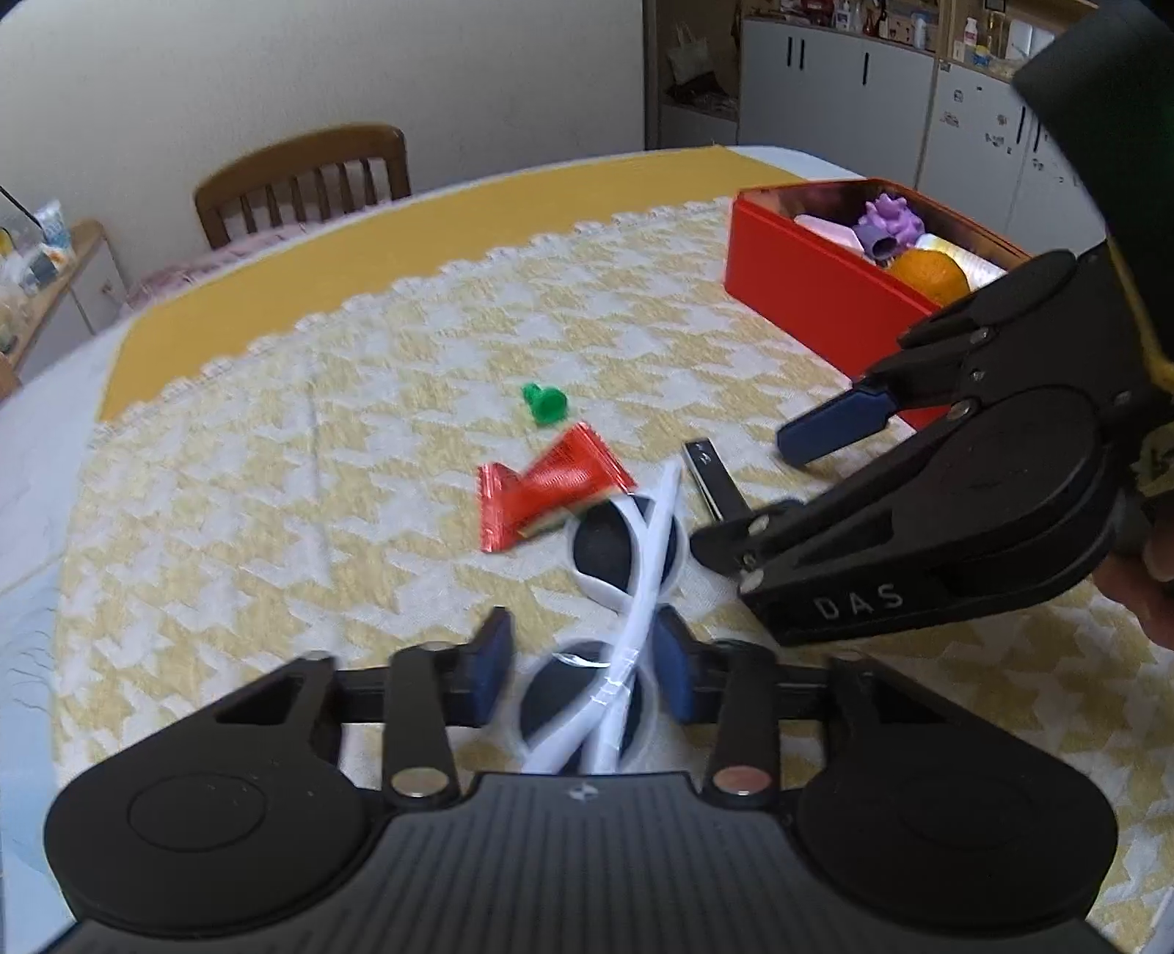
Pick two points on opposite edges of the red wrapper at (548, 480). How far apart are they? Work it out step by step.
Real size ≈ 5.3 cm
Endpoints: (480, 513), (610, 452)
Size in pixels = √((610 - 480)² + (513 - 452)²) = 144 px
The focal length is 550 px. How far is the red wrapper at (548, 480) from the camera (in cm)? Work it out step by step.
Distance = focal length · real size / size in pixels = 550 · 5.3 / 144 = 20.2 cm
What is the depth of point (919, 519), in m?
0.088
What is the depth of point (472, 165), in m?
1.077
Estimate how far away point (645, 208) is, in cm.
41.3
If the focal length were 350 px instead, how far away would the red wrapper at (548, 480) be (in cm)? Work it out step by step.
Distance = focal length · real size / size in pixels = 350 · 5.3 / 144 = 12.9 cm
